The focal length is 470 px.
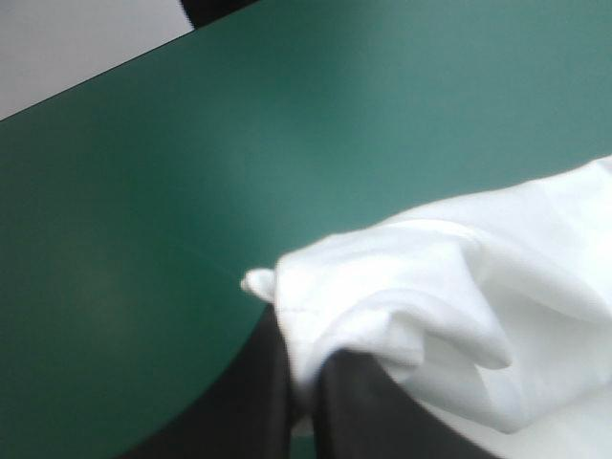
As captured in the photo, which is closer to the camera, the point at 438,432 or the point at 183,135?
the point at 438,432

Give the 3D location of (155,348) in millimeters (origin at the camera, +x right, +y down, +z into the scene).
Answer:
(-122, 119, 396)

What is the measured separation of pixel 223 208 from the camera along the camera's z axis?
0.438 m

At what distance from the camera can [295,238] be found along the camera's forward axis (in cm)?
41.5

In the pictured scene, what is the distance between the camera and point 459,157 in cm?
42.0

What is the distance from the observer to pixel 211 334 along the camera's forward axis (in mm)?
392

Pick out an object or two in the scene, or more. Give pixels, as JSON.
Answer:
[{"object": "T-shirt", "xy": [402, 288]}]

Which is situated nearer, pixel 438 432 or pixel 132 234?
pixel 438 432

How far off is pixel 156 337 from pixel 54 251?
13.8 cm

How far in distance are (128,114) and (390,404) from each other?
0.488m

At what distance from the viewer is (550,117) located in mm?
422

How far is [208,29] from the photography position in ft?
1.739

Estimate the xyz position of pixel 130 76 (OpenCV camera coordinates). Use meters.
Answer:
(-0.187, -0.141, 0.521)

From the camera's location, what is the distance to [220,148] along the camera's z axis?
46.6 centimetres

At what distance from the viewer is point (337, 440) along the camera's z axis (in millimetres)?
62

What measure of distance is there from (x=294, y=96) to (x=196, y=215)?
0.507ft

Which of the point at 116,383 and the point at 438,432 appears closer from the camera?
the point at 438,432

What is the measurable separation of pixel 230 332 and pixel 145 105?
0.855ft
